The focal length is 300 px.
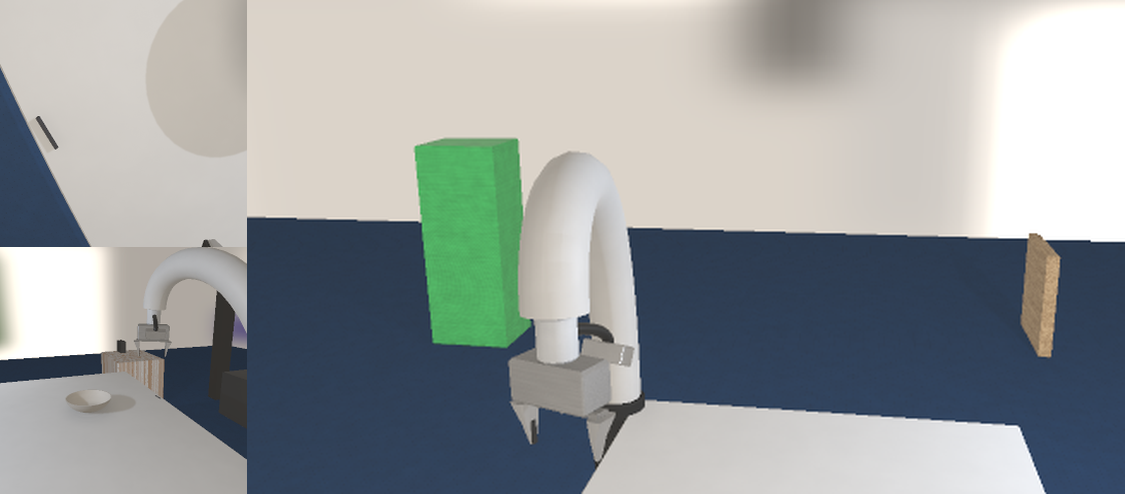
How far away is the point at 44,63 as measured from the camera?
0.228m

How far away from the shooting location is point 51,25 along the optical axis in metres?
0.217

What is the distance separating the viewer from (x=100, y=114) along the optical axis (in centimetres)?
25.2

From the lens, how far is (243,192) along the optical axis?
1.026ft

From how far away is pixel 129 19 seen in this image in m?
0.225

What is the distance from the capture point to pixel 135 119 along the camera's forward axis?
0.848 ft

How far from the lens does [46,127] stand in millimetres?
249
